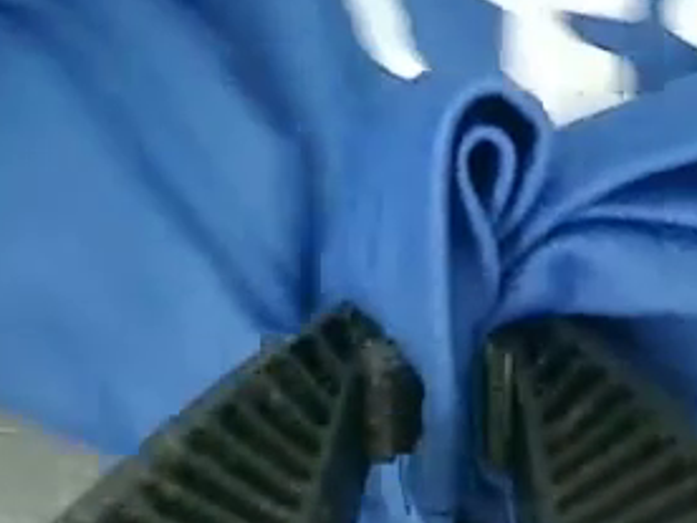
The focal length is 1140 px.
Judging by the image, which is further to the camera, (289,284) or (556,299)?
(289,284)

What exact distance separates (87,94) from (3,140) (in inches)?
0.53

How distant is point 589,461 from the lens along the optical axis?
0.101 metres

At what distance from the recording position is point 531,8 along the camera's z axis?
18.6 centimetres

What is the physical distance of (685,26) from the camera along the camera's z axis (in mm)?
195

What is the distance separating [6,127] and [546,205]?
0.312 feet

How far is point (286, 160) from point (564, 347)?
77mm

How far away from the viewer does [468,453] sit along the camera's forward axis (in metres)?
0.122

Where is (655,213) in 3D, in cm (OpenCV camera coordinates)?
(3.2, -0.5, 11.8)

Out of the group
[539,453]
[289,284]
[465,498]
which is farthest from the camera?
[289,284]

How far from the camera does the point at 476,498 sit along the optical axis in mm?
125

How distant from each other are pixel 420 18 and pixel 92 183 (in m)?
0.057

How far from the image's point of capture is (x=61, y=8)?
0.178 meters

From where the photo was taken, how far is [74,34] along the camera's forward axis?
0.178 meters

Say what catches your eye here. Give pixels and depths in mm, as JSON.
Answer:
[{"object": "blue shirt", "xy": [77, 31], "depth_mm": 178}]

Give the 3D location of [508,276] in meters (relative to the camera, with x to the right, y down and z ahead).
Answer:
(0.017, 0.002, 0.120)

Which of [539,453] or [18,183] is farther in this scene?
[18,183]

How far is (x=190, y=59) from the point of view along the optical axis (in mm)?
178
